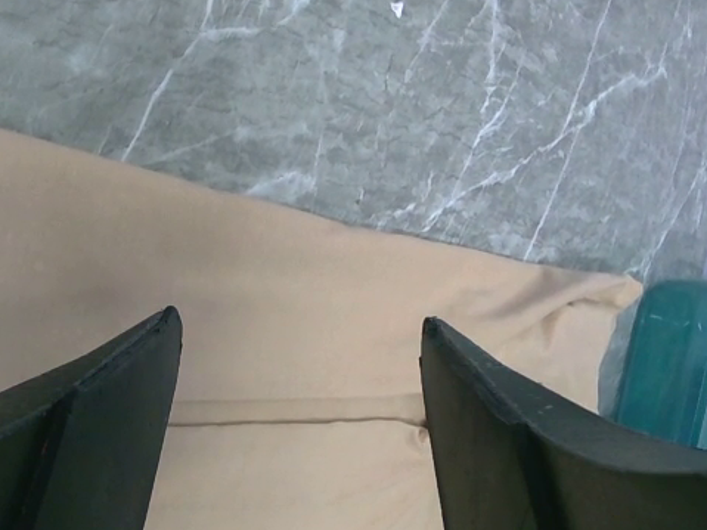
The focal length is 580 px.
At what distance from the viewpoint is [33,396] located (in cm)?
8.7

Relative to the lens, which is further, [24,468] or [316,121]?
[316,121]

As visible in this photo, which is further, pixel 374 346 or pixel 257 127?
pixel 374 346

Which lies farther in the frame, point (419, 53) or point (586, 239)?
point (586, 239)

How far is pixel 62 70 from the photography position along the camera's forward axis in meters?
0.20

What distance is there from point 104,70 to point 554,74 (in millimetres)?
330

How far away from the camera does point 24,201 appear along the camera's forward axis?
0.20 m

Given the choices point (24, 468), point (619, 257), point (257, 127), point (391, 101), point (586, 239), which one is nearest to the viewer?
point (24, 468)

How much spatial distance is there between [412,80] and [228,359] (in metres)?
0.18

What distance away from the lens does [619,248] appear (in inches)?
21.78

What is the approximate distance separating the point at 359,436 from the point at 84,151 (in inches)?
8.70

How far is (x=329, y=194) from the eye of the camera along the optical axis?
0.30 meters

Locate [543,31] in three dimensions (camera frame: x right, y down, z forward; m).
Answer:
(0.134, -0.165, 0.411)

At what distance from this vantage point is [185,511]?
271 millimetres

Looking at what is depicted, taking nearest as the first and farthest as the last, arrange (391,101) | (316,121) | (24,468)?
1. (24,468)
2. (316,121)
3. (391,101)

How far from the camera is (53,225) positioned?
0.21m

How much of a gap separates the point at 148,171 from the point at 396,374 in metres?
0.20

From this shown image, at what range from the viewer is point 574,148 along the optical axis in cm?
46.7

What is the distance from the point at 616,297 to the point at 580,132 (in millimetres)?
137

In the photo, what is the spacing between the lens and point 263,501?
302 mm

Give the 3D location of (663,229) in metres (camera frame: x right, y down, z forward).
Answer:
(0.324, -0.037, 0.619)

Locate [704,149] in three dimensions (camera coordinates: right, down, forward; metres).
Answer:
(0.395, -0.130, 0.666)

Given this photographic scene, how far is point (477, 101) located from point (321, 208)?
142mm
